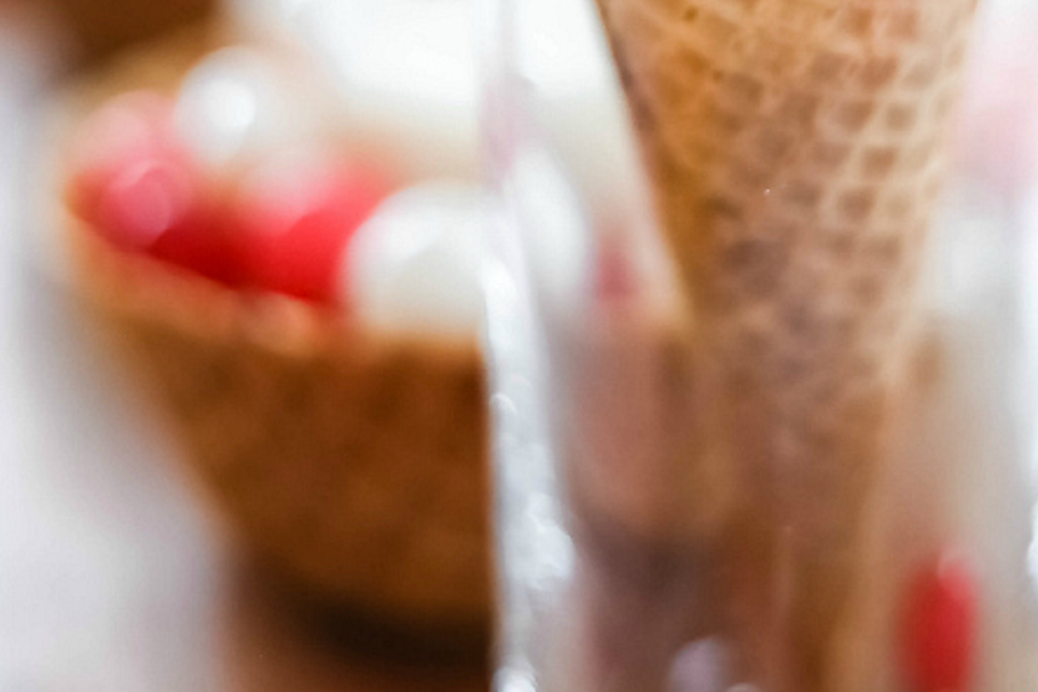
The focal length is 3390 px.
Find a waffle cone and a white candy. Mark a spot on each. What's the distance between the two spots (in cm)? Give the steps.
Waffle cone: at (796, 97), depth ~ 33.6 cm
White candy: at (421, 260), depth ~ 43.1 cm
Offset in the image plane ~ 5.1 cm
Depth offset = 43.1 - 33.6 = 9.5 cm
Distance = sqrt(offset in the image plane**2 + depth offset**2) = sqrt(5.1**2 + 9.5**2) = 10.8 cm
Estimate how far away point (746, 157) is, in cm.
34.0
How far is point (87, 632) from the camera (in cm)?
43.9
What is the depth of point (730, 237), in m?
0.345
